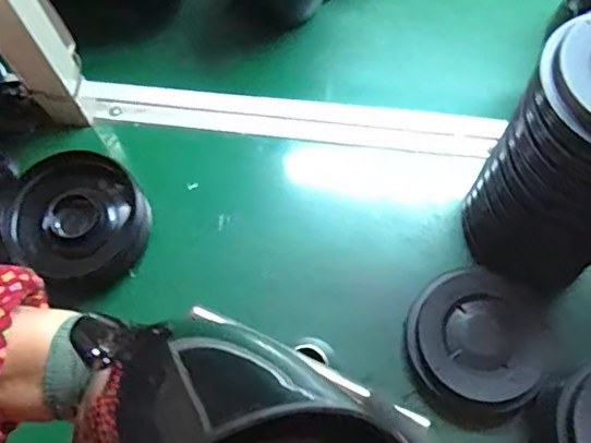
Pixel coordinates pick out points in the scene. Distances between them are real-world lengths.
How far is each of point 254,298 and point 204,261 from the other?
0.061 m

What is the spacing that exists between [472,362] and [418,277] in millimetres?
87

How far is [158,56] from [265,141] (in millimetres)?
218

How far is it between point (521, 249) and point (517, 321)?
63 millimetres

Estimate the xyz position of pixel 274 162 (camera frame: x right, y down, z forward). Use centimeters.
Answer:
(-2.1, -5.9, 59.7)

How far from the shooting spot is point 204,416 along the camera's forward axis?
12.49 inches

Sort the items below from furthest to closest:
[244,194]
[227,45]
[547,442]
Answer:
[227,45] → [244,194] → [547,442]

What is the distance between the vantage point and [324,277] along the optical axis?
21.68 inches

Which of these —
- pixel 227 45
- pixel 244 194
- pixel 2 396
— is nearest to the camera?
pixel 2 396

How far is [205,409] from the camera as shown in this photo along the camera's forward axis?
1.043ft

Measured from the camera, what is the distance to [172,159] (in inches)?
23.92

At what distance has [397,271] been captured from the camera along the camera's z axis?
21.75 inches

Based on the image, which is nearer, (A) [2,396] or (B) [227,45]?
(A) [2,396]

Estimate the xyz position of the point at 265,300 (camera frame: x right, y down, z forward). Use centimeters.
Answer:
(-2.7, 7.1, 54.3)

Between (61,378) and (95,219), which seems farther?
(95,219)

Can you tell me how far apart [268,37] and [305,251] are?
0.867 feet

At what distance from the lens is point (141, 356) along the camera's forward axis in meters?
0.321

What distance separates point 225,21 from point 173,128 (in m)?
0.160

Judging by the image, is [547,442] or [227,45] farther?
[227,45]

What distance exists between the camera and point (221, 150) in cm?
60.8

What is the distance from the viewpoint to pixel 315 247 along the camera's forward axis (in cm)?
56.3

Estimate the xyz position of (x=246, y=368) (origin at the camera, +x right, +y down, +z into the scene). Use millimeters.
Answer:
(-26, 78, 321)

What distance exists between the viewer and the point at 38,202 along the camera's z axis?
1.838ft
